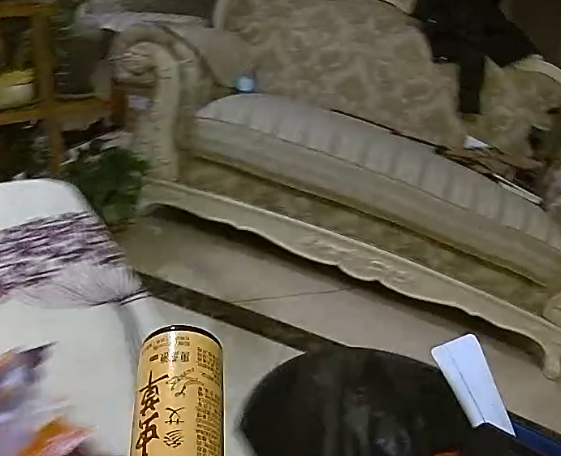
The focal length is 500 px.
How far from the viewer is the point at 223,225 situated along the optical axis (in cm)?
180.7

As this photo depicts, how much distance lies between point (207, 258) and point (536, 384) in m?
1.193

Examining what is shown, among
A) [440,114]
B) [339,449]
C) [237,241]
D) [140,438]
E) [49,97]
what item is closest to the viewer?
[140,438]

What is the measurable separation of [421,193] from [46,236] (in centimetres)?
126.9

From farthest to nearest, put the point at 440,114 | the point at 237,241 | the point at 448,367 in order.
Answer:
the point at 440,114 > the point at 237,241 > the point at 448,367

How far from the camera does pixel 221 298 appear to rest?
55.86 inches

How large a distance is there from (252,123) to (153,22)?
475 mm

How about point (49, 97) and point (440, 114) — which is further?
point (440, 114)

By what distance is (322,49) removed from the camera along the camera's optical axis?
1.986m

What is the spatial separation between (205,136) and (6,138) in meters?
0.595

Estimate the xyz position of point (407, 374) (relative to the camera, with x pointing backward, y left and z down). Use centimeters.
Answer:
(-43.7, -12.0, 12.7)

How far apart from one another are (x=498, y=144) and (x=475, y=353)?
1940 millimetres

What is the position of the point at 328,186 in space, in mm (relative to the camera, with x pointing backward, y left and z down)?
(-1496, -145, -127)

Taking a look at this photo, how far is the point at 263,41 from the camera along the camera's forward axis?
202.4 cm

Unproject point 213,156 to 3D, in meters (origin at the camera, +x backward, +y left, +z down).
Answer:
(-1.559, 0.201, -0.228)

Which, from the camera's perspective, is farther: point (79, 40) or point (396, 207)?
point (396, 207)

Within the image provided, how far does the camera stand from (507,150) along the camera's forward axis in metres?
1.913

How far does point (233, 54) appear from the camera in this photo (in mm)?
1837

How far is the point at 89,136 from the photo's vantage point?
2.441 meters

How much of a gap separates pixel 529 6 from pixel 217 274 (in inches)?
197.30

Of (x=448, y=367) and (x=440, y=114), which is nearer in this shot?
(x=448, y=367)

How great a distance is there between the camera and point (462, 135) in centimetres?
194.1

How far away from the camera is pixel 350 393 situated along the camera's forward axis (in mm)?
415
